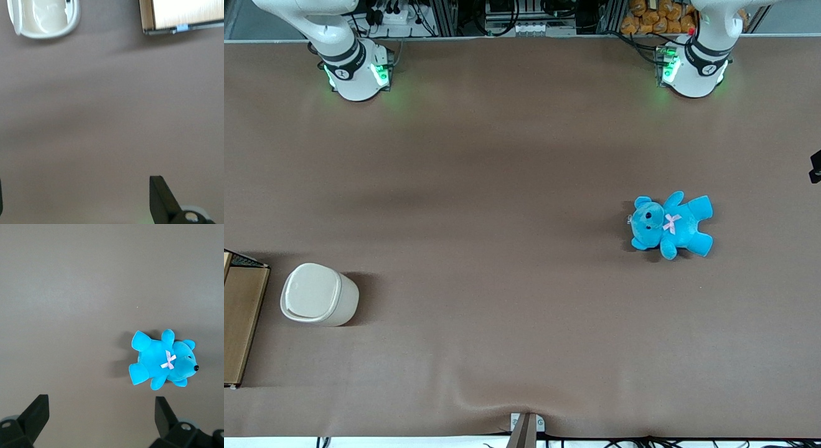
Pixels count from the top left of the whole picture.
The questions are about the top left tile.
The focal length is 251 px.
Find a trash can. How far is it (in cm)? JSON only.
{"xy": [43, 1], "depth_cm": 58.8}
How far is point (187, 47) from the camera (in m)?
0.602
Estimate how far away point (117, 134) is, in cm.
65.6
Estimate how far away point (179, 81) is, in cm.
62.0
